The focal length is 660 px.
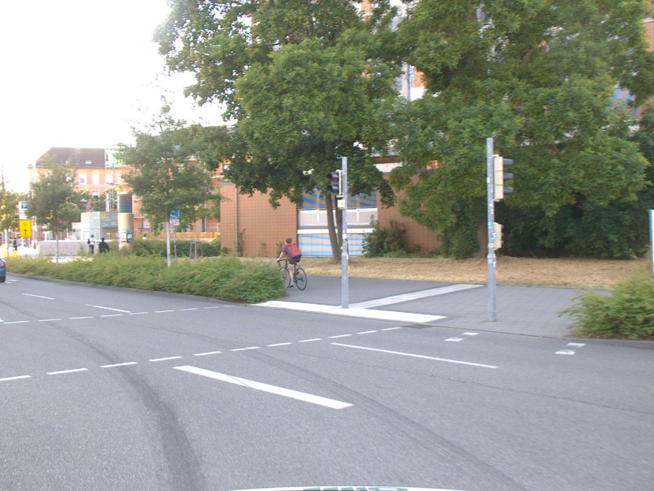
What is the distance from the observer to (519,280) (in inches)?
776

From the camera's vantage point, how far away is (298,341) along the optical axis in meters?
10.9

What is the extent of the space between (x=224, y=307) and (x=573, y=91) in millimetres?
12810

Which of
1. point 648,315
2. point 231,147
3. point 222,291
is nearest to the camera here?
point 648,315

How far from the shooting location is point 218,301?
60.8 ft

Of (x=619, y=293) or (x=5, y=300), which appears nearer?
(x=619, y=293)

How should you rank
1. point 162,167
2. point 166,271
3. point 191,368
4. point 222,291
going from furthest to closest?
point 166,271
point 162,167
point 222,291
point 191,368

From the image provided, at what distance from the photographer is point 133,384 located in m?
7.39

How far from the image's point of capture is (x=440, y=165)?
71.1 feet

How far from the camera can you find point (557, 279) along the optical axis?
19.0 m

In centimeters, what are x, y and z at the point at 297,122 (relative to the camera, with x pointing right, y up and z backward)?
(-94, 376, -2114)

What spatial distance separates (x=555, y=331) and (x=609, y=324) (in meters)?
1.03

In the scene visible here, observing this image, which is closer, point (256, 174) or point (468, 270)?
point (468, 270)

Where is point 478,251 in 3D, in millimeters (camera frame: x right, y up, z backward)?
(6176, -214, -27016)

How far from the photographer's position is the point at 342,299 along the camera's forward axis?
17.8 metres

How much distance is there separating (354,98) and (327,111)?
993mm

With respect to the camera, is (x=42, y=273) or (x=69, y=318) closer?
(x=69, y=318)

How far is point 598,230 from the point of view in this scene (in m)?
26.5

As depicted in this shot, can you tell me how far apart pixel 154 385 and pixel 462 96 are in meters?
16.9

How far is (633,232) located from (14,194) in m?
34.3

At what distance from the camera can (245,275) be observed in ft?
59.4

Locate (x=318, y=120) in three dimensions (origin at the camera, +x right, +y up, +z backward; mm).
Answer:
(-264, 3814, -21055)

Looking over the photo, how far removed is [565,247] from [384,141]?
14292 mm
